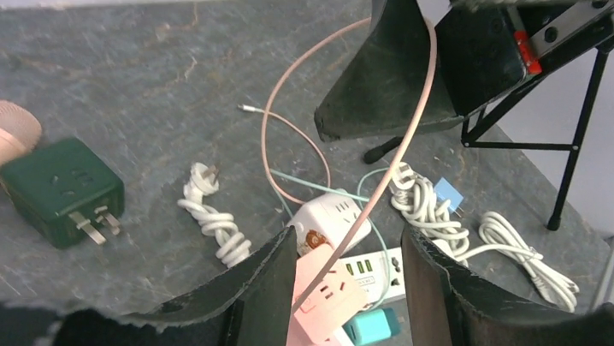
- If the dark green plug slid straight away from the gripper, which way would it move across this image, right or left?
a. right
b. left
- b. left
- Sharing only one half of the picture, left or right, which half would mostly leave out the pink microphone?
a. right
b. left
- a. right
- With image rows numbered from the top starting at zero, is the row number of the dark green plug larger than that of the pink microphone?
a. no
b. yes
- b. yes
